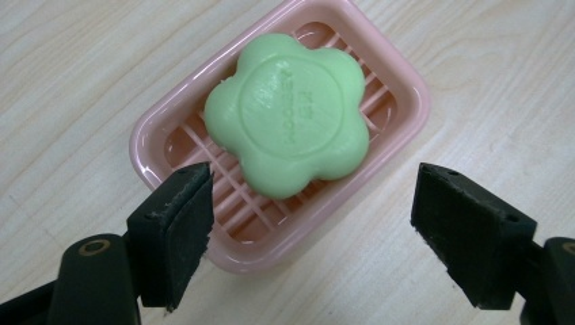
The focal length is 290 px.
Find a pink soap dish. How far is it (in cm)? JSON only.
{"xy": [262, 225], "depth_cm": 14.1}
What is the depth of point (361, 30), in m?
0.139
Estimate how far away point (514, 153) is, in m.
0.165
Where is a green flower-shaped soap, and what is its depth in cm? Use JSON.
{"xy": [284, 119], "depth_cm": 10.7}
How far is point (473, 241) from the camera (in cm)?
7.2
